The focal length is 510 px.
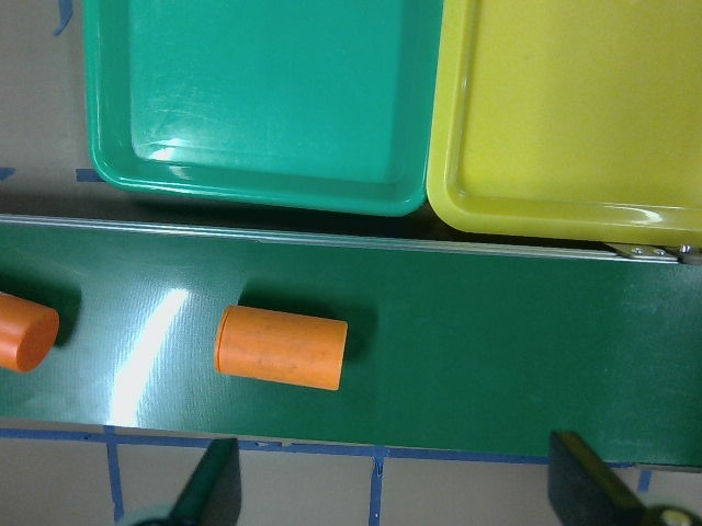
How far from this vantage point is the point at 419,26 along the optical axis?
0.358 metres

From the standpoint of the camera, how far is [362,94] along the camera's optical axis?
1.223 feet

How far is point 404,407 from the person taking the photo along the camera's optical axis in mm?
361

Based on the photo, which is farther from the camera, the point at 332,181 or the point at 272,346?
the point at 332,181

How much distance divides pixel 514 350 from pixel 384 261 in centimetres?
10.8

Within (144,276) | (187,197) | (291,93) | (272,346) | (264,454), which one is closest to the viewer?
(272,346)

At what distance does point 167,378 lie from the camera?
0.364 m

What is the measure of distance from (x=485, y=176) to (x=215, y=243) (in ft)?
0.665

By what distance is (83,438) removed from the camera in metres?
0.465

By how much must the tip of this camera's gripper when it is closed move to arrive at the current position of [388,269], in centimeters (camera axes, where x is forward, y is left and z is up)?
(17.6, -1.2, 5.4)

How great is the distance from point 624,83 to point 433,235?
0.172m

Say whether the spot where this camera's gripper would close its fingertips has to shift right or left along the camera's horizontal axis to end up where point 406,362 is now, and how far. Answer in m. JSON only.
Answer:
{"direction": "right", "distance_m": 0.025}

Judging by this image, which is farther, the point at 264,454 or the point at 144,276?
the point at 264,454

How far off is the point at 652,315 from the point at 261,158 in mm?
295

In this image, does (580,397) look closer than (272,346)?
No

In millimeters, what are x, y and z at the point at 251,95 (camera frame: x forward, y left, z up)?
(377, 75, 124)

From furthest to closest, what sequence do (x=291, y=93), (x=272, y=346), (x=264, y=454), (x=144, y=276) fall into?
1. (x=264, y=454)
2. (x=291, y=93)
3. (x=144, y=276)
4. (x=272, y=346)

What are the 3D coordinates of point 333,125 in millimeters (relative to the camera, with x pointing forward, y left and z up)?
(380, 14, 103)

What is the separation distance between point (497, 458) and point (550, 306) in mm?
183

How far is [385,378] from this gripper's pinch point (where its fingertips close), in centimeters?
19.8

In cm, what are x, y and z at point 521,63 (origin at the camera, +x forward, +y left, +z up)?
(36.2, -11.9, 14.2)

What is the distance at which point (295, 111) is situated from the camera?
37.8cm

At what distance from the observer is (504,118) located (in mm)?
372

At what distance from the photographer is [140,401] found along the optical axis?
36.9cm

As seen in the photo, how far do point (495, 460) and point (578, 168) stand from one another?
10.23 inches

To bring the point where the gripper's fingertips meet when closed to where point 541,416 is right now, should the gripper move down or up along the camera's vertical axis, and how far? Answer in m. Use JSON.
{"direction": "down", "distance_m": 0.050}

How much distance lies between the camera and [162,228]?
13.33 inches
